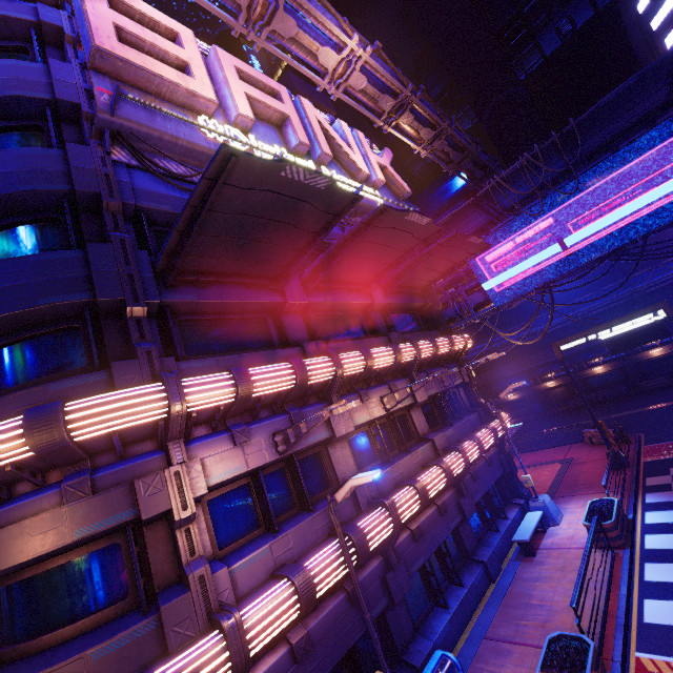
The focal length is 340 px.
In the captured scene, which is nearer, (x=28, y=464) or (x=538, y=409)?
(x=28, y=464)

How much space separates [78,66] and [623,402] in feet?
142

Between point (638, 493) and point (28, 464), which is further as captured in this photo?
point (638, 493)

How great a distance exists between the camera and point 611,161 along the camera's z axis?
17.1 metres

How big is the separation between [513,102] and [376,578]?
67.8 metres

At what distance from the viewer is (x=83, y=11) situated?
8.75 metres

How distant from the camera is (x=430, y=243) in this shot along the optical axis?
70.4ft

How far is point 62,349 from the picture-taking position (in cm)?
759

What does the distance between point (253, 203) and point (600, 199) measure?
1925cm

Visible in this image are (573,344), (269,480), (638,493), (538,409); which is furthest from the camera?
(538,409)

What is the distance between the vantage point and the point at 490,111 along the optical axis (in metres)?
55.5

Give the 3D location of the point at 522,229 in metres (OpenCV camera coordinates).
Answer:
(11.14, -6.41, 20.20)

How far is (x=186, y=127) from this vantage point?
10344 mm

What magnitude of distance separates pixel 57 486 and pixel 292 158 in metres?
12.9

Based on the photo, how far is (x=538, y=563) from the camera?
12570 millimetres

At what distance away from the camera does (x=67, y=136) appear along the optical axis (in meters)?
9.17

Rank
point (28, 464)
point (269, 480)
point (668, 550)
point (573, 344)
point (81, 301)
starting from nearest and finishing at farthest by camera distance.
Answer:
1. point (28, 464)
2. point (81, 301)
3. point (269, 480)
4. point (668, 550)
5. point (573, 344)

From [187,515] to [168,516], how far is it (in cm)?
50

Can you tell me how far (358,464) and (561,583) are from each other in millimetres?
7665

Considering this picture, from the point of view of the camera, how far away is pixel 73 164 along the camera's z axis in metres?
8.36

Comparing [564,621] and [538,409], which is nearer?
[564,621]

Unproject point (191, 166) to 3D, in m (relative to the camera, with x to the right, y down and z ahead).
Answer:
(-4.68, -5.50, 10.89)

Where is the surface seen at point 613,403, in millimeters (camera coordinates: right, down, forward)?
(26968, 6499, 32750)
